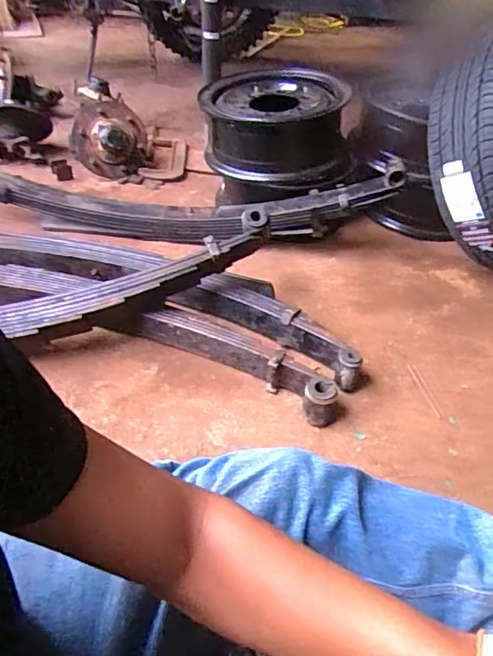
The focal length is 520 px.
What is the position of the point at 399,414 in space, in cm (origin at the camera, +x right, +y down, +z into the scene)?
(31.4, 17.4, 105.1)

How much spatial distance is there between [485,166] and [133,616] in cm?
105.5

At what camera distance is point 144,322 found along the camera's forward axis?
3.716ft

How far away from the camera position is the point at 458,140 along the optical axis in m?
1.108

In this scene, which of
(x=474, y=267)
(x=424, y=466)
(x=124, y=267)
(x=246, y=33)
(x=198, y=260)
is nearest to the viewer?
(x=424, y=466)

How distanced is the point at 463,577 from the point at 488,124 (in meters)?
0.884

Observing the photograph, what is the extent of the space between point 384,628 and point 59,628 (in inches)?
11.64

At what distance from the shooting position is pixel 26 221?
1.482m

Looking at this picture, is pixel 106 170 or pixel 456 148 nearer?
pixel 456 148

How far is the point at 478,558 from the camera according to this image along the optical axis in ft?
2.318

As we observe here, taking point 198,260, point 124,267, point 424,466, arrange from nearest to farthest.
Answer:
point 424,466, point 198,260, point 124,267

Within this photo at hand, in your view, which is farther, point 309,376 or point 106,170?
point 106,170

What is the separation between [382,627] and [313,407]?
64.8 centimetres

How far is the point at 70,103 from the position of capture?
190.7cm

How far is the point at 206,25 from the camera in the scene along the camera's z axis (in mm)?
1558

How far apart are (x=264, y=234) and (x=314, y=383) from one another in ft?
1.128

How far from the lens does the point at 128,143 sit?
1618 millimetres

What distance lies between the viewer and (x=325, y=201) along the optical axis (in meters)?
1.294

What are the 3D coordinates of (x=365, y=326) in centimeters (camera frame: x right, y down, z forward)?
(28.5, -0.7, 121.9)

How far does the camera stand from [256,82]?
58.17 inches

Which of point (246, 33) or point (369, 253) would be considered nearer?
point (369, 253)

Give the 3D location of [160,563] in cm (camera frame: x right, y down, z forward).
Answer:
(-5.8, 16.1, 37.0)

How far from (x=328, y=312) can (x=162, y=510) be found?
929mm
